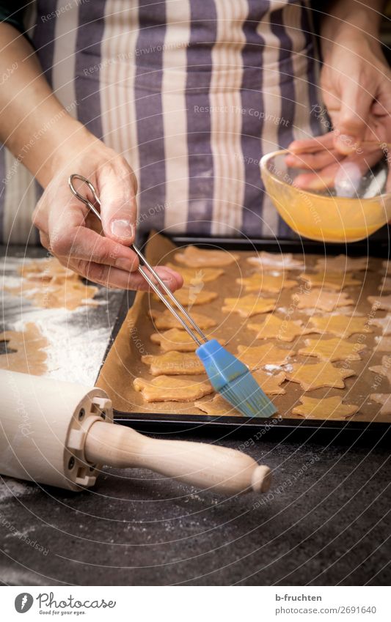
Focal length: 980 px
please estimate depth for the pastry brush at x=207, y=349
66.3cm, roughly.

